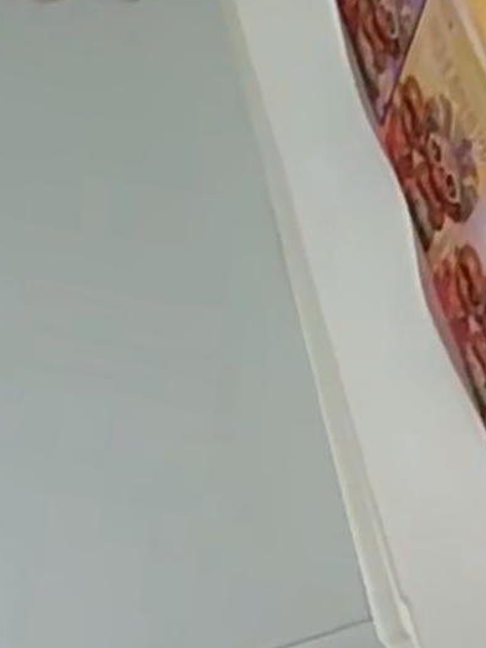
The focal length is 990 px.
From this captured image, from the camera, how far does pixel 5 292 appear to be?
21.40 inches

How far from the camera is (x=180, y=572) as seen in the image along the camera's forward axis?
562mm

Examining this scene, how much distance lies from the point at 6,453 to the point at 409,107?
0.289 m

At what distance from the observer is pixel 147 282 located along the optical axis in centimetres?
57.1

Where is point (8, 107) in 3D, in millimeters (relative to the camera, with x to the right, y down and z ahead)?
(-123, -111, 527)

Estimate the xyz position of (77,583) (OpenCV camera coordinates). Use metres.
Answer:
(-0.094, 0.147, 0.546)

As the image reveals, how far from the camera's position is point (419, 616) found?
1.146 feet

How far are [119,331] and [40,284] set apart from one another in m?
0.053

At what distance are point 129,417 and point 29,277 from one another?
9.7cm

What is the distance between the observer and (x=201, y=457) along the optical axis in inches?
22.77

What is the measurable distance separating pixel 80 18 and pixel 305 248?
206 mm

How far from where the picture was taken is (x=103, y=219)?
56.0 centimetres

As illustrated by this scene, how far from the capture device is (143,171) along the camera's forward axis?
561 millimetres

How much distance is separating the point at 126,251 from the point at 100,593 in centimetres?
19.5

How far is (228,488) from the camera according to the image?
0.577 meters

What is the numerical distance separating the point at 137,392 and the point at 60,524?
0.088 meters

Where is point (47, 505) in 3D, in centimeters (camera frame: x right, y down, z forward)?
(-11.1, 10.2, 54.9)

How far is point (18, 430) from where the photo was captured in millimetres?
544
